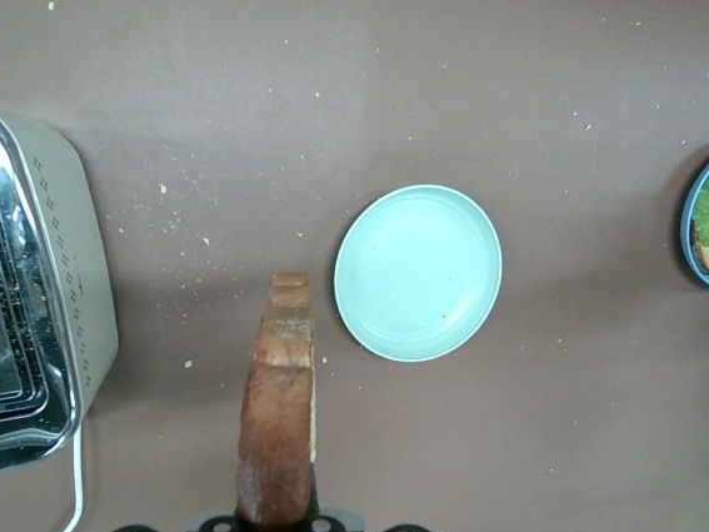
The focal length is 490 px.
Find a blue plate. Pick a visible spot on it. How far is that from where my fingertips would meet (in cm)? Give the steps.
Where the fingertips would meet: at (282, 489), depth ≈ 16.4 cm
Blue plate: at (418, 262), depth ≈ 54.8 cm
Forward = object depth - fingertip depth = 54.8 - 16.4 = 38.4 cm
Right of the fingertips ≈ 12.9 cm
Down from the fingertips ≈ -11.1 cm
Straight-line distance = sqrt(forward^2 + right^2 + down^2) = sqrt(38.4^2 + 12.9^2 + (-11.1)^2) = 42.0 cm
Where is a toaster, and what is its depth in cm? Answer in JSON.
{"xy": [13, 334], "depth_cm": 30.7}
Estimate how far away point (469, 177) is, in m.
0.542
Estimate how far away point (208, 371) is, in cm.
53.1
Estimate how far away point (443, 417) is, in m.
0.610
